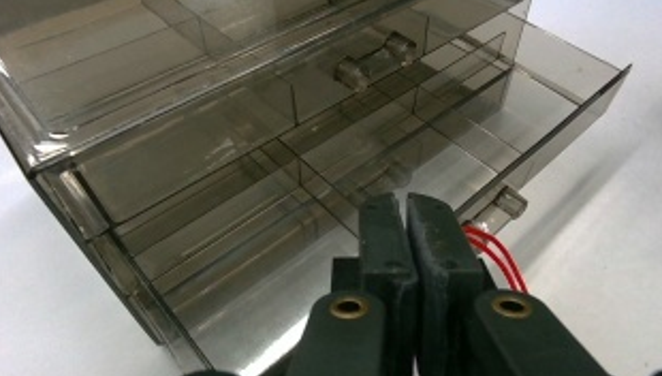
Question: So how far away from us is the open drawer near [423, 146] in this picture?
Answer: 0.274 metres.

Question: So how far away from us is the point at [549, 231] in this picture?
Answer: 0.232 metres.

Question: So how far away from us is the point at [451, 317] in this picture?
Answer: 0.076 metres.

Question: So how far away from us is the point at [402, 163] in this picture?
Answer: 0.266 metres.

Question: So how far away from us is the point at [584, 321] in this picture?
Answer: 0.198 metres.

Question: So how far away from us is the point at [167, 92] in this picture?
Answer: 0.141 metres.

